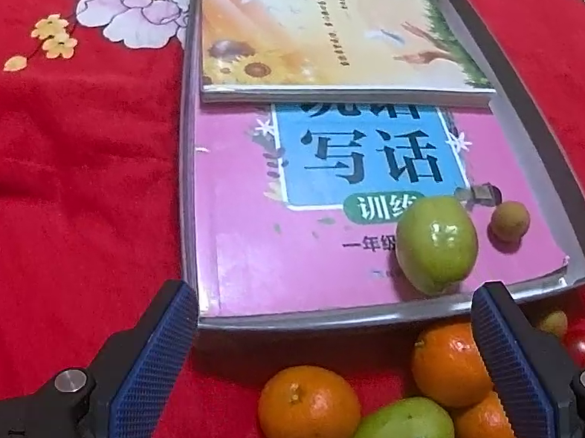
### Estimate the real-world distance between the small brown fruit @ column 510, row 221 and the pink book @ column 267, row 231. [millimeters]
about 134 mm

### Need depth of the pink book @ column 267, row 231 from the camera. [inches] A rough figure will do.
about 9 in

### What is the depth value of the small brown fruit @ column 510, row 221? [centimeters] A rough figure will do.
about 25 cm

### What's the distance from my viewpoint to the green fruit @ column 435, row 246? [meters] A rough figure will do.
about 0.20 m

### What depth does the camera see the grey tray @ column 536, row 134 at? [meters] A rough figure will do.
about 0.30 m

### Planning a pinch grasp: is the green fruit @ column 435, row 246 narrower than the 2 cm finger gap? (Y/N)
N

